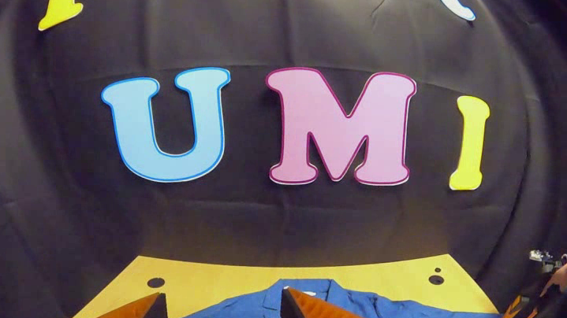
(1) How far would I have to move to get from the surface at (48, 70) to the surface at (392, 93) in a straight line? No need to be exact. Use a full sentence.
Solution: Measured in 3D, the distance from the surface at (48, 70) to the surface at (392, 93) is 94 cm.
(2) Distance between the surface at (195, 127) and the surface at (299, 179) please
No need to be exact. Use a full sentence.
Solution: The surface at (195, 127) and the surface at (299, 179) are 28 cm apart.
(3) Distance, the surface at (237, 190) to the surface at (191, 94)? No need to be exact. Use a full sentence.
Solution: A straight line from the surface at (237, 190) to the surface at (191, 94) would be 29 cm long.
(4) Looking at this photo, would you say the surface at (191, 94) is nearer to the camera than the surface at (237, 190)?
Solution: yes
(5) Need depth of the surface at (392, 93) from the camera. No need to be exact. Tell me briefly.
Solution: The surface at (392, 93) sits 55 cm from the camera.
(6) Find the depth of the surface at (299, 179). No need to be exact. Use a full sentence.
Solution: The surface at (299, 179) appears at a camera distance of 61 cm.
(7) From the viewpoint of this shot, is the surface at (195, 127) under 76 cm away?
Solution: yes
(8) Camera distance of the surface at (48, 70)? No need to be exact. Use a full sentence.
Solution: The distance between the lens and the surface at (48, 70) is 45 cm.
